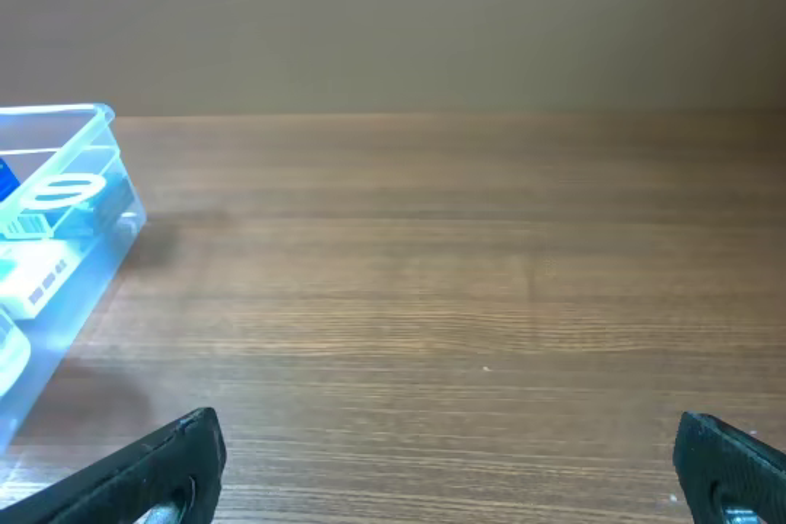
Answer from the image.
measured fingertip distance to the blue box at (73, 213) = 0.35 meters
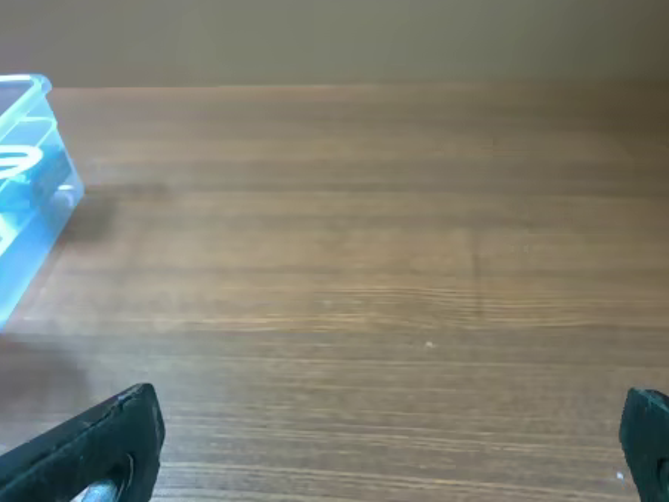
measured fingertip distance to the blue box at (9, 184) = 0.35 meters
